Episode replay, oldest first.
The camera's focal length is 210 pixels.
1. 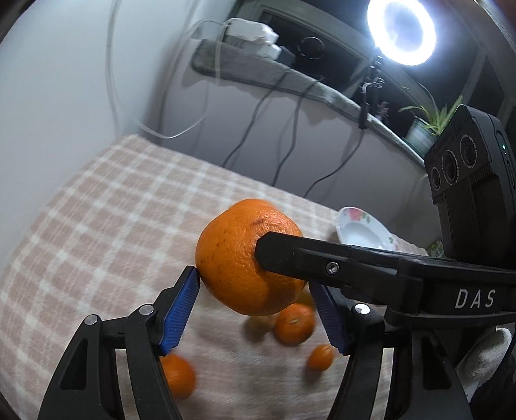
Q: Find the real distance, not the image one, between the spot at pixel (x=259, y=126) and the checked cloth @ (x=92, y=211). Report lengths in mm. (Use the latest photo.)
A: 396
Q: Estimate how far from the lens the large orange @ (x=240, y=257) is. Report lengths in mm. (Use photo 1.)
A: 100
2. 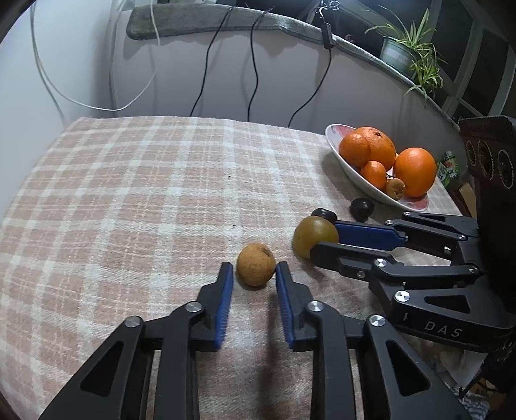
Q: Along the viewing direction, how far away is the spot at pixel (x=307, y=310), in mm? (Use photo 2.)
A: 75
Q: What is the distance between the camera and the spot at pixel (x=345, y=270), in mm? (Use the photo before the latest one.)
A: 68
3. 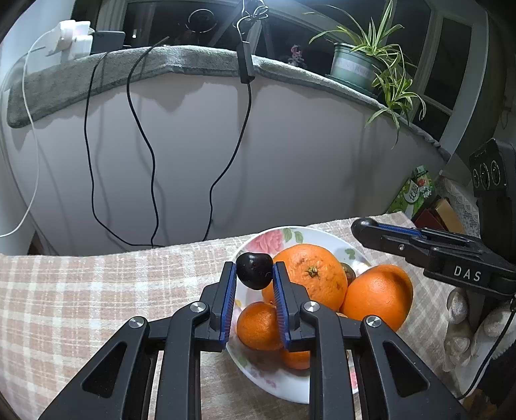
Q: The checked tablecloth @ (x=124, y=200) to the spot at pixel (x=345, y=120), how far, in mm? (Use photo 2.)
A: 549
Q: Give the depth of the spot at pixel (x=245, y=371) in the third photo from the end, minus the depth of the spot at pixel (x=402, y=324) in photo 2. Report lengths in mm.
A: 73
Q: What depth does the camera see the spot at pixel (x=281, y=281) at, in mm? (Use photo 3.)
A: 99
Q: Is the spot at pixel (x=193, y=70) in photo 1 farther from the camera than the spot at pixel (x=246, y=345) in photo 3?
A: yes
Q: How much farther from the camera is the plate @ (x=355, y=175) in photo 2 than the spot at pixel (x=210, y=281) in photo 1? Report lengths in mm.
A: 95
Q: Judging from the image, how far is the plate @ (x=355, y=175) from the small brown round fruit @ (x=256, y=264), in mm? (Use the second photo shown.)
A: 150
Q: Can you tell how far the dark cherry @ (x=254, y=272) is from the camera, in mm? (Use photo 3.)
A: 115
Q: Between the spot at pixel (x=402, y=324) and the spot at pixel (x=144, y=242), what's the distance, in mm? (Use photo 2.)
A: 156
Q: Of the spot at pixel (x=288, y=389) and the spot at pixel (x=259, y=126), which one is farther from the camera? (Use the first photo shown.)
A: spot at pixel (x=259, y=126)
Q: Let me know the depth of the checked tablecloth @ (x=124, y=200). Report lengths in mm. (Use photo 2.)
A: 143
